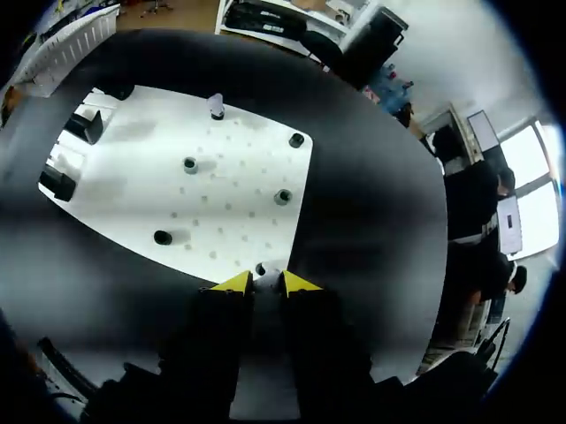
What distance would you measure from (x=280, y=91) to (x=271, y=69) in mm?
51

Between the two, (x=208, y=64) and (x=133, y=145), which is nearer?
(x=133, y=145)

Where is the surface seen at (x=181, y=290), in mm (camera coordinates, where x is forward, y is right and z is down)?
(125, -72, 67)

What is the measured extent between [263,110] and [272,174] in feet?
0.269

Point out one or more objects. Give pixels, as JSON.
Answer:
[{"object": "small white earbud", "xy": [271, 273]}]

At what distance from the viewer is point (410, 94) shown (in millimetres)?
1338

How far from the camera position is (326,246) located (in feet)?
0.564

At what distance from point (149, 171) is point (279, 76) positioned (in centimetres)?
20.4

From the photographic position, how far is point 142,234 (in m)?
0.120

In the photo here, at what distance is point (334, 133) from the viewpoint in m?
0.213

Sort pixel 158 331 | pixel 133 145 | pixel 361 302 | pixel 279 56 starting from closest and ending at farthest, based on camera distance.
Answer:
1. pixel 158 331
2. pixel 133 145
3. pixel 361 302
4. pixel 279 56

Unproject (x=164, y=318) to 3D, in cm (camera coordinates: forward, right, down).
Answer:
(11.3, -8.7, 9.2)

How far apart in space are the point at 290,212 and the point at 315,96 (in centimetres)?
17.3

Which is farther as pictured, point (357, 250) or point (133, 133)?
point (357, 250)

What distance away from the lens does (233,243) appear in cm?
14.1

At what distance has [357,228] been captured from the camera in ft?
0.619

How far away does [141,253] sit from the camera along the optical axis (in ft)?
0.383

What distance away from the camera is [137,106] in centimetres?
13.8
